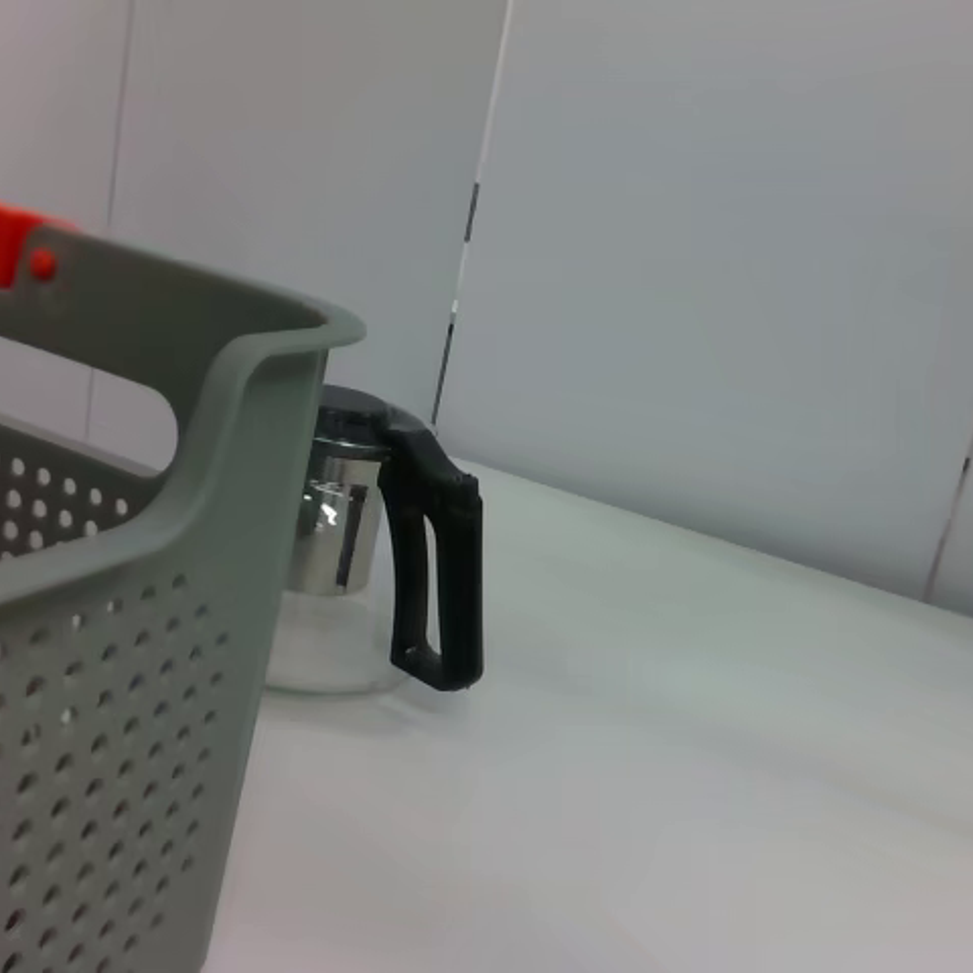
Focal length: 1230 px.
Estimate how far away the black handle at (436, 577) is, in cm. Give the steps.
True size ≈ 10.9 cm
Edge pixels: (426, 428), (444, 689)
Size in pixels = √((444 - 426)² + (689 - 428)²) = 262 px
Distance = focal length × true size / size in pixels = 1230 × 10.9 / 262 = 51.2 cm
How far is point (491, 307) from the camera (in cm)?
93.1
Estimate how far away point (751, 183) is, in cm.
85.4
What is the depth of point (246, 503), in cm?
27.9
